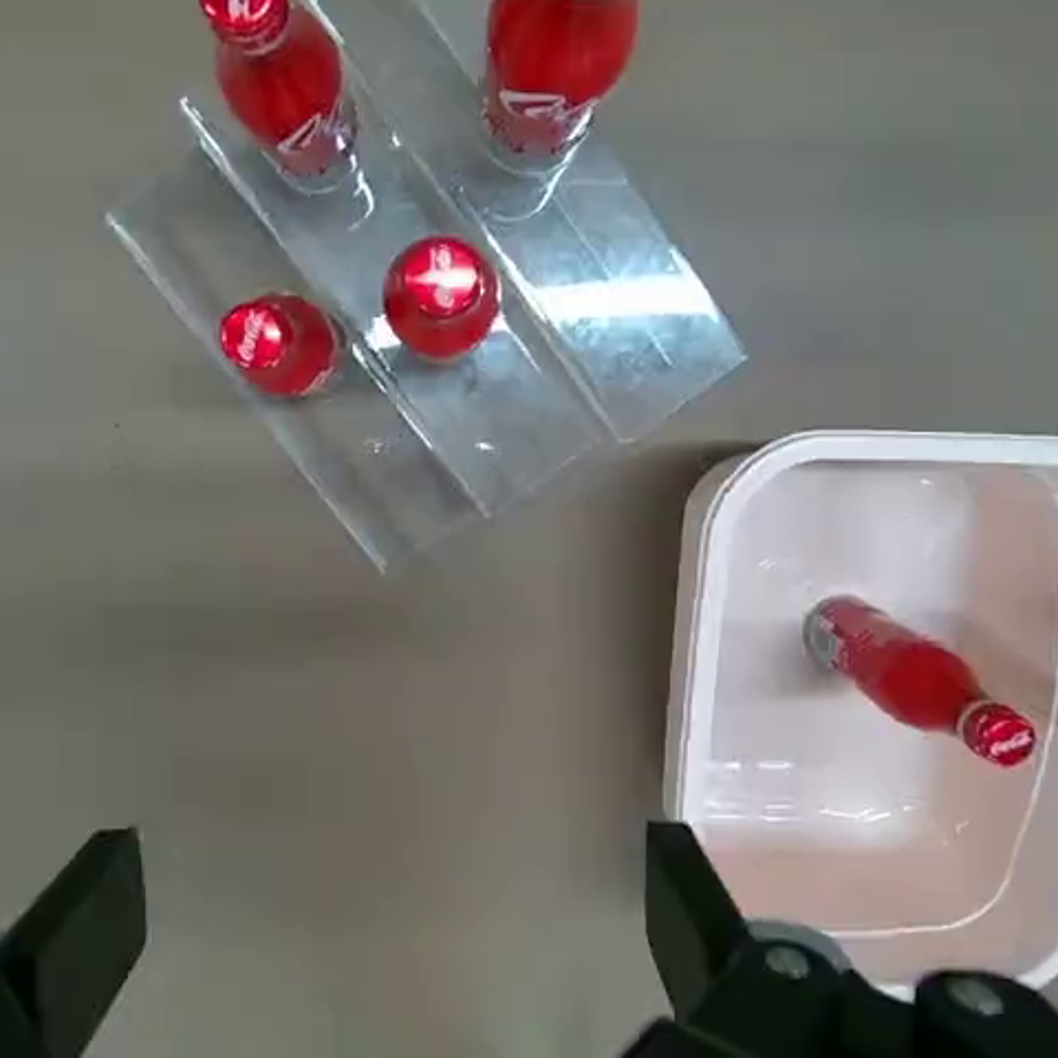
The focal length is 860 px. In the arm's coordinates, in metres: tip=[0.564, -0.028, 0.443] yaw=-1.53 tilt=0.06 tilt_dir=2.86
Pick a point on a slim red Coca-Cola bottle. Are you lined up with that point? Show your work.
Slim red Coca-Cola bottle: at (560, 54)
Spot straight below the gripper: (448, 506)
Error right in the picture ≈ 0.044 m
Error up in the picture ≈ 0.188 m
Picture right, in the arm's axes = (cos(yaw), sin(yaw)) = (cos(-1.53), sin(-1.53)) = (0.041, -0.999)
Picture up, in the arm's axes = (-sin(yaw), cos(yaw)) = (0.999, 0.041)
Move = error right × picture right + error up × picture up = 0.044 × (0.041, -0.999) + 0.188 × (0.999, 0.041) = (0.190, -0.036) m
Goal = tip + move = (0.564, -0.028) + (0.190, -0.036) = (0.754, -0.064) m
Length of the move = √(0.190² + (-0.036)²) = 0.193 m
Lined up (within 0.02 m)? 0.193 ≥ 0.02, so no
